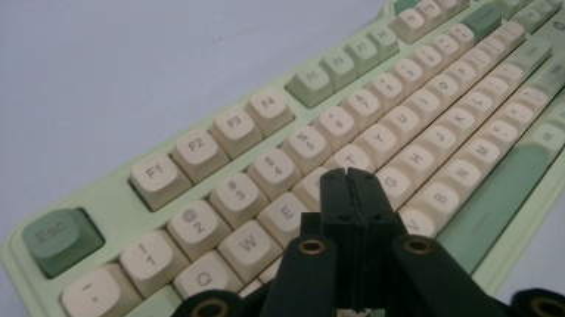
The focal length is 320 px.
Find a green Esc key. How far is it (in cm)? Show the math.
Location: (61, 236)
Edges: (46, 215), (77, 261)
Apparent span = √((77 − 46)² + (261 − 215)²) = 55 px
Real span ≈ 1.9 cm
Depth = focal length × real span ÷ apparent span = 320 × 1.9 ÷ 55 = 11.1 cm
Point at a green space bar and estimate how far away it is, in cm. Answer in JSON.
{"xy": [469, 233], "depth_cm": 12.8}
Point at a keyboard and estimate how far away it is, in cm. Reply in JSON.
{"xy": [446, 102], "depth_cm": 17.0}
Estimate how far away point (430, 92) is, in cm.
17.3
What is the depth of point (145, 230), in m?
0.121
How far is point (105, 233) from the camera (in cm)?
11.9
